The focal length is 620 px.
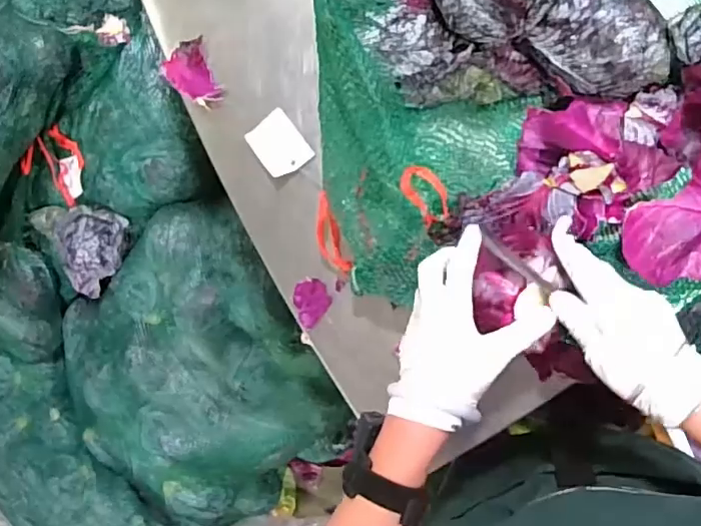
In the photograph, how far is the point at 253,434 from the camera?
0.977 meters

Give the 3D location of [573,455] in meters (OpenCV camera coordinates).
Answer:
(0.200, 0.188, 0.537)

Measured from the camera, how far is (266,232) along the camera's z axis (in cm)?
63.0

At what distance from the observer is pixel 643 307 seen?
40.3 centimetres

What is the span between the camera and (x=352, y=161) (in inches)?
21.20

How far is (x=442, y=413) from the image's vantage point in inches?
16.80

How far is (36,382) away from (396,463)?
91.9 centimetres

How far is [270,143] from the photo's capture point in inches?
24.71

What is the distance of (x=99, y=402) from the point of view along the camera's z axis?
3.194 ft

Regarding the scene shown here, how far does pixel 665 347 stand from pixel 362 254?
0.266 m

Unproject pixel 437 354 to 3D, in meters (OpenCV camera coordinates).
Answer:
(0.062, 0.068, 0.451)

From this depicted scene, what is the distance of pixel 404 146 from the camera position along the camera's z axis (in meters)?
0.509

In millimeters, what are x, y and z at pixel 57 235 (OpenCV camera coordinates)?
(-499, -27, 960)

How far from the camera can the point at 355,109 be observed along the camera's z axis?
19.97 inches
